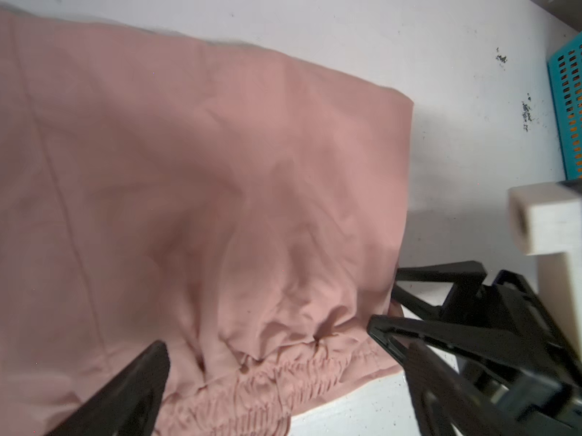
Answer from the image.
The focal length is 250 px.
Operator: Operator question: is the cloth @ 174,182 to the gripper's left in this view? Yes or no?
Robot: Yes
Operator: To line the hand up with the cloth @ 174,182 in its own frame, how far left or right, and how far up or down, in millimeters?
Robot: Move 73 millimeters to the left and 30 millimeters up.
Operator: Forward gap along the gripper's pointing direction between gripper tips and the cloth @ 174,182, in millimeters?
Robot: Around 96 millimeters to go.
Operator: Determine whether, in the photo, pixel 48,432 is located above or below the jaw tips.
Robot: Pixel 48,432 appears below the jaw tips in the photo.
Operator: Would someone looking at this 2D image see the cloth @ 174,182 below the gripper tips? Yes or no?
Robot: No.
